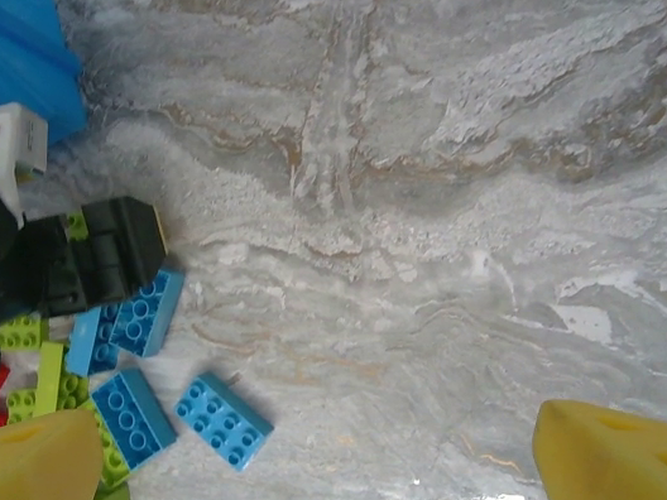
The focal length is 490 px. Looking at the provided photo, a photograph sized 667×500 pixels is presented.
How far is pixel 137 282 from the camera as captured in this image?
1.003ft

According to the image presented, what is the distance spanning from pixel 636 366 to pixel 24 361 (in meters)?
0.442

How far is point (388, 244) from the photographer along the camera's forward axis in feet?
1.090

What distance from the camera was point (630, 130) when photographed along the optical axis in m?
0.303

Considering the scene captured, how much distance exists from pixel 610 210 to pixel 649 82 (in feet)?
0.266

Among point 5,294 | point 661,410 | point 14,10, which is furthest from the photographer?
point 14,10

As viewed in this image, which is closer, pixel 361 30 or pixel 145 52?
pixel 361 30

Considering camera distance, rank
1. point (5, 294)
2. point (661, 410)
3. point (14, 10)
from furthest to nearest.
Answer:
point (14, 10), point (661, 410), point (5, 294)

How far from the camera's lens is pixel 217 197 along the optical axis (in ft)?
1.190

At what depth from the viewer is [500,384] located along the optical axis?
0.311 metres

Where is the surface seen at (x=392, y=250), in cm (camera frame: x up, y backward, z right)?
(0.0, -33.1, 3.9)

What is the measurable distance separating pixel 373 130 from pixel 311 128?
4.4 cm

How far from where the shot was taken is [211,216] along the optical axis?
1.190ft

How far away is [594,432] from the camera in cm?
7.8

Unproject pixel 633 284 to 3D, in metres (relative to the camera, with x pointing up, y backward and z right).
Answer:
(-0.020, -0.298, 0.177)

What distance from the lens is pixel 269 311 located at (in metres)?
0.348

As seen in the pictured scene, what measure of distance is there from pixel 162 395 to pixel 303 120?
0.228 m

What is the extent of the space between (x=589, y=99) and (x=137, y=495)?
41.6 cm

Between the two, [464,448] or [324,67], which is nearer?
[464,448]

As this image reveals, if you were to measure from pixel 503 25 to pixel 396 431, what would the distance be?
27.4 cm

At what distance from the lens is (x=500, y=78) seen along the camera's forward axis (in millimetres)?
322

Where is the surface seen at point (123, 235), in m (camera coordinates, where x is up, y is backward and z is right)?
(0.009, -0.297, -0.129)

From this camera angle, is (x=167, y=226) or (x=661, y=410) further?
(x=167, y=226)
